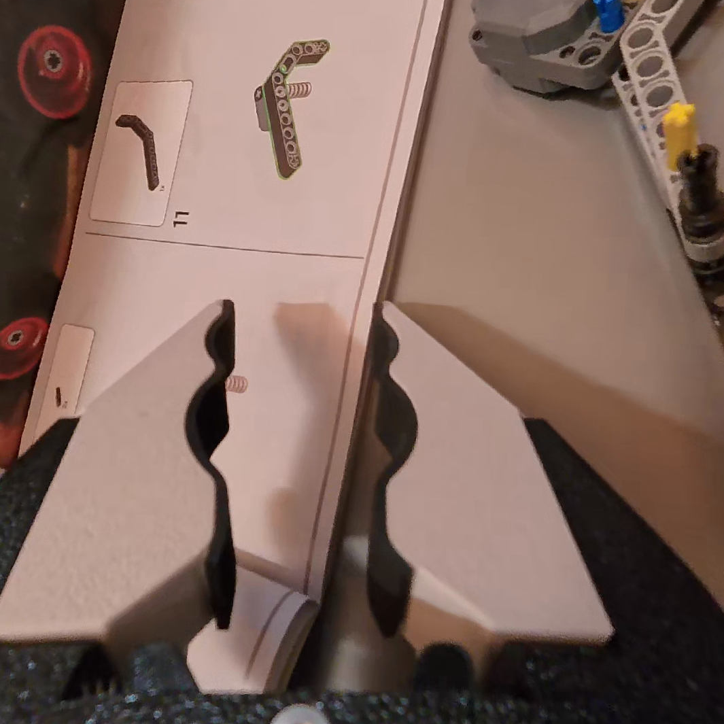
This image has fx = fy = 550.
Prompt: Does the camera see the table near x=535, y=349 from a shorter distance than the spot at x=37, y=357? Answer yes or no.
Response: yes

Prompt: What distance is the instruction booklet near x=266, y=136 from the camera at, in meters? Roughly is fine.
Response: 0.18 m

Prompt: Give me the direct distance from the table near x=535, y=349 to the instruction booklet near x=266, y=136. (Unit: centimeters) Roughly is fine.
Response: 11 cm

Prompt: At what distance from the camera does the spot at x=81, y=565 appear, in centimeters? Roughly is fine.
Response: 7 cm

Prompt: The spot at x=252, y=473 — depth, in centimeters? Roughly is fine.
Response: 17 cm

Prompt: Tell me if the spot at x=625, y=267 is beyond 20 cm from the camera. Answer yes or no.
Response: no

